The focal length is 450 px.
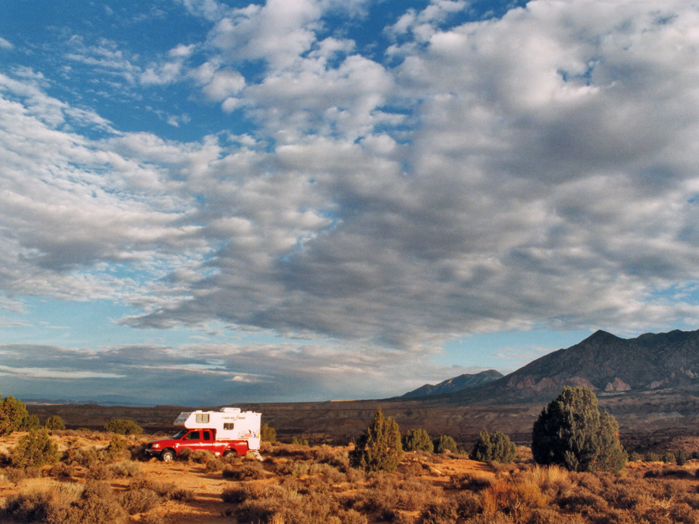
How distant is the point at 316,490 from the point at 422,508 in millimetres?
3697

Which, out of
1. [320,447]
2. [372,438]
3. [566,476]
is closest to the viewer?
[566,476]

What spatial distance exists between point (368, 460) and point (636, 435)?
59618 mm

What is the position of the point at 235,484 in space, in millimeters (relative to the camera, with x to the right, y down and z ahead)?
(-4024, 7831, 16016)

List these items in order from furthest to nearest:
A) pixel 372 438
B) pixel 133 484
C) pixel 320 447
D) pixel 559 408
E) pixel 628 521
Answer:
pixel 320 447 → pixel 559 408 → pixel 372 438 → pixel 133 484 → pixel 628 521

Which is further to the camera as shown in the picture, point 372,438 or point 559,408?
point 559,408

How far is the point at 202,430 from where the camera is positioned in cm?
2344

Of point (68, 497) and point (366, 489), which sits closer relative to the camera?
point (68, 497)

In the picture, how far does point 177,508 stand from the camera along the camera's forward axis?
1234 centimetres

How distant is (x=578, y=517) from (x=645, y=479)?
429 inches

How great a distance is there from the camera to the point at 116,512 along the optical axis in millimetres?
10258

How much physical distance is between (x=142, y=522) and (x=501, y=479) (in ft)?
34.6

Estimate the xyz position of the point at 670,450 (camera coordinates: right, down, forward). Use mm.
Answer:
(30943, 18167, 43781)

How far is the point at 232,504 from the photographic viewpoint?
12.9 meters

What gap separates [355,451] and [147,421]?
71.9 meters

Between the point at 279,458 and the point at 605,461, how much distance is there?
15.7 m

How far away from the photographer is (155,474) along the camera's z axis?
17.9 m

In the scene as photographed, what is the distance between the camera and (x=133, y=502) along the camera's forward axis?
450 inches

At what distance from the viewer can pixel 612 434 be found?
22172 millimetres

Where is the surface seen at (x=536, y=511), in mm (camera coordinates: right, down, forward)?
(4353, 5796, 10562)

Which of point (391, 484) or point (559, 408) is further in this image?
point (559, 408)

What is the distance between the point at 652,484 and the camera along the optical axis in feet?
52.0

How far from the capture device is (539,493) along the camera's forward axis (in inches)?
481
